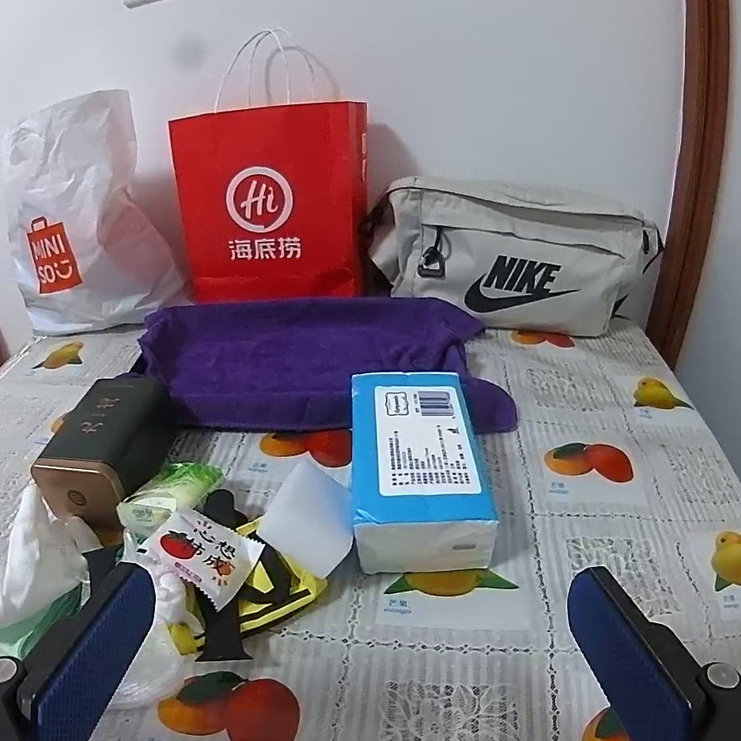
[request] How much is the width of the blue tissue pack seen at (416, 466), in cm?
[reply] 8.7cm
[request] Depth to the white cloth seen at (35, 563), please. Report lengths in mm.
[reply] 258mm
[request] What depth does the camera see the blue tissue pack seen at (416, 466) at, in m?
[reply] 0.311m
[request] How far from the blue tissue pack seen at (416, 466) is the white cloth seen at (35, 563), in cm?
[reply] 26.2cm
